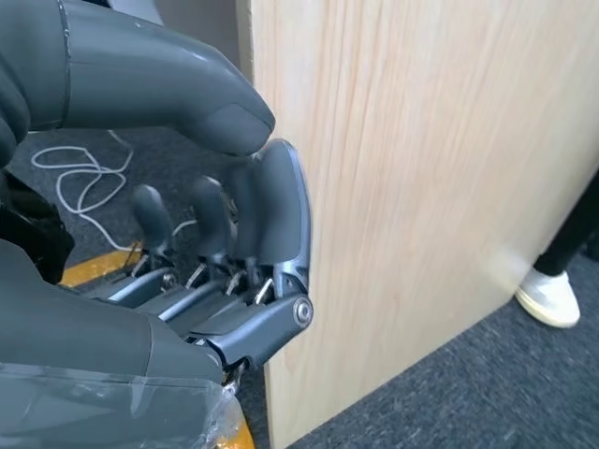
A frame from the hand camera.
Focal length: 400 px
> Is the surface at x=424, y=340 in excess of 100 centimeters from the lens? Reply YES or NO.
NO.
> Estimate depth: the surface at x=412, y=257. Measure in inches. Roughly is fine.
Depth: 18 inches.
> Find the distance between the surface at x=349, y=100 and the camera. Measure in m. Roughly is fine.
Around 0.26 meters.
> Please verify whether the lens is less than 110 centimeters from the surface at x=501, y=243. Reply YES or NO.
YES.
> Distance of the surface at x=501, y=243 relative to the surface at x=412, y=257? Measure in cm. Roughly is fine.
Best guess: 22 centimeters.
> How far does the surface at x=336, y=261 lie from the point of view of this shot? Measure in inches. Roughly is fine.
It's about 15 inches away.
